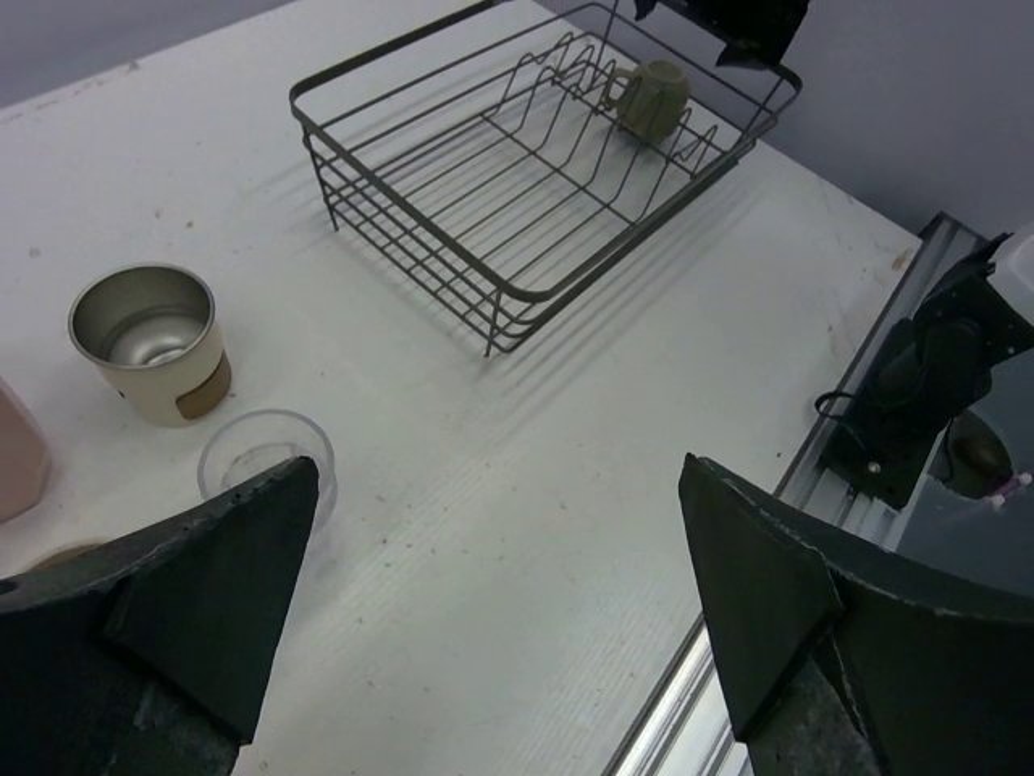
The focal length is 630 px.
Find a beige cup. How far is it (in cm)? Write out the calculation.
Location: (146, 324)
Edge pixels: (112, 385), (208, 289)
Apparent size = √((208 − 112)² + (385 − 289)²) = 136 px
Physical size ≈ 7.8 cm
Distance from the camera = focal length × physical size / apparent size = 630 × 7.8 / 136 = 36.1 cm
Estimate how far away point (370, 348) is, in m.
0.476
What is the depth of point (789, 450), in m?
0.502
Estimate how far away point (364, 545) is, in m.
0.400
